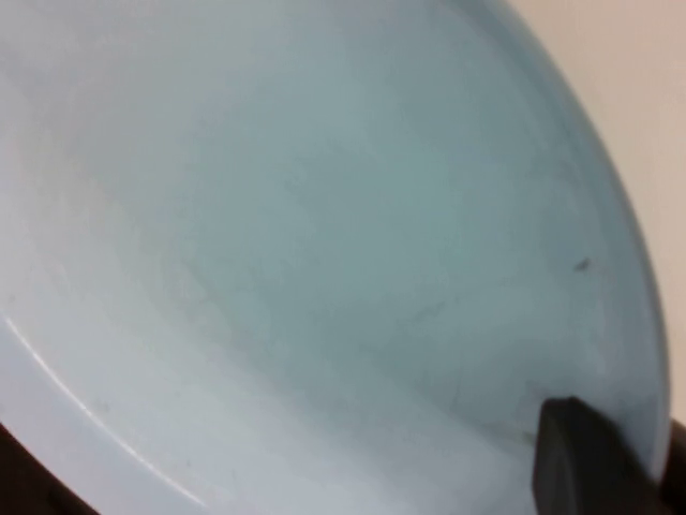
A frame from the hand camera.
(1) Between the surface at (217,401) and the surface at (121,128), which is further from where the shot was taken?
Solution: surface at (217,401)
(2) Is the camera more than 13 cm away from the surface at (326,456)?
Solution: Yes.
(3) Say which is nearer to the lens: the surface at (359,245) or the surface at (411,109).
Solution: surface at (411,109)
(4) Distance from the surface at (217,401) to the surface at (411,109) (centimeters)? Roughly is fine. Number only.
Solution: 11
(5) What distance is there between the surface at (641,468) and the surface at (326,456) (centimeters)? Roughly is fine. Number only.
Solution: 10
(6) Quick one: how much further out is the surface at (324,157) than the surface at (641,468) (centimeters)? Roughly is fine. Number only.
Solution: 4
